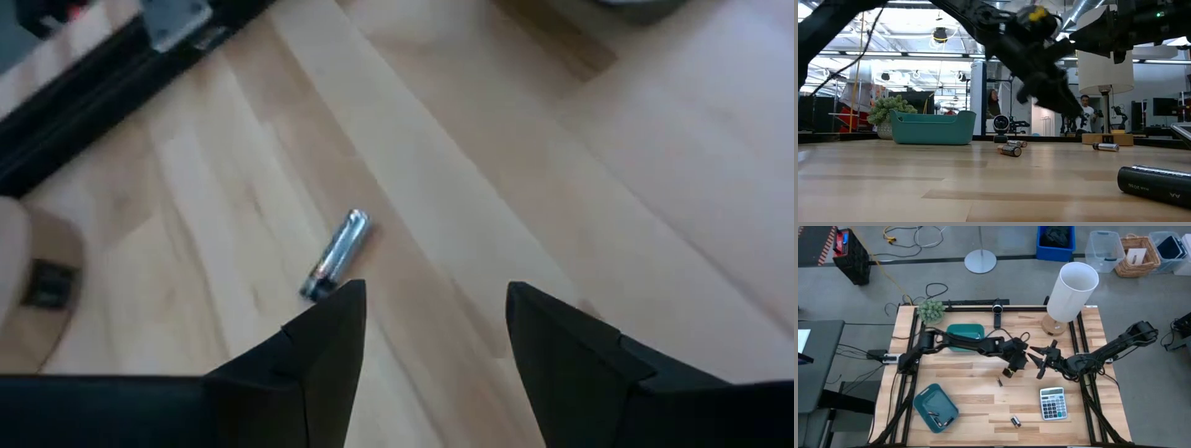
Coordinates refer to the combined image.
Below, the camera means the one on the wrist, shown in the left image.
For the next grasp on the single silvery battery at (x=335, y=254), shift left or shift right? left
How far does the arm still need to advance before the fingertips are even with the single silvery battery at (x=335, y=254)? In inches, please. 3 in
